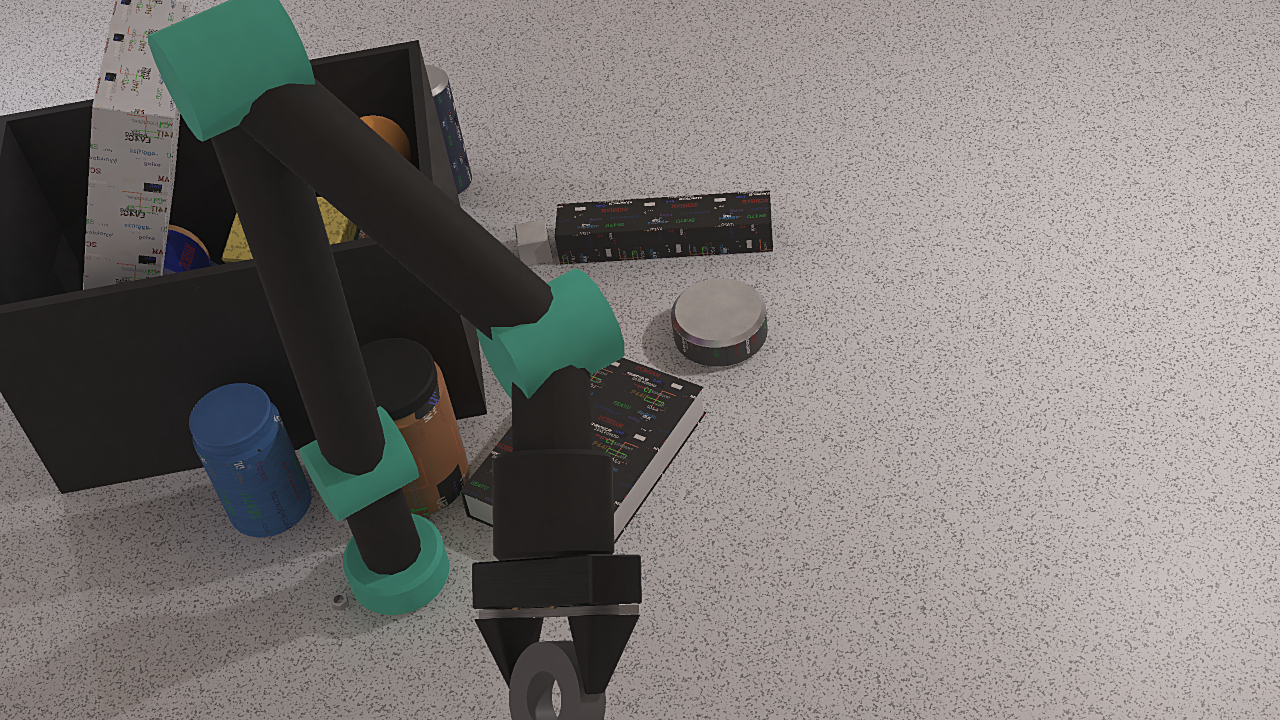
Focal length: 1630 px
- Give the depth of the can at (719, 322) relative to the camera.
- From the viewpoint of this photo, the can at (719, 322) is 1.44 m away.
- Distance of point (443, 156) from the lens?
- The camera is separated from point (443, 156) by 1.50 m.
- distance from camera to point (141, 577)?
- The distance from the camera to point (141, 577) is 1.36 m.
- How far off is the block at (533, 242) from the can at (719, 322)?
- The 3D distance between the can at (719, 322) and the block at (533, 242) comes to 0.22 m.
